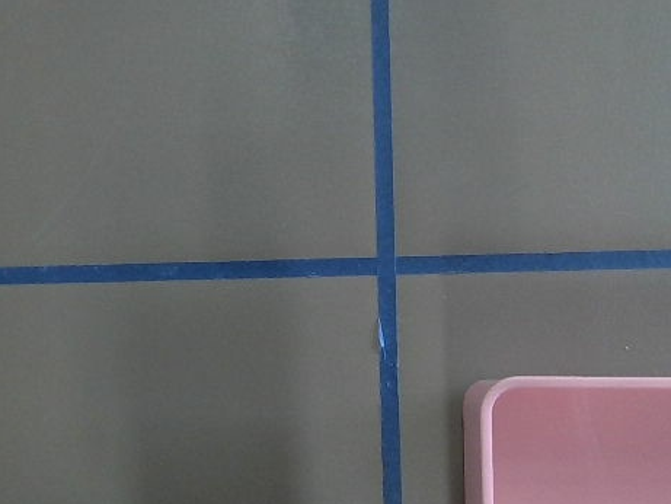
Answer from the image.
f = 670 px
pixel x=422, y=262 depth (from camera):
37.2 cm
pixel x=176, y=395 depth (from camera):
36.9 cm
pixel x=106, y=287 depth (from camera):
37.6 cm
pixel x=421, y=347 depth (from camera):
36.7 cm
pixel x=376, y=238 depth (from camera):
37.4 cm
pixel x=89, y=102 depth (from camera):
38.7 cm
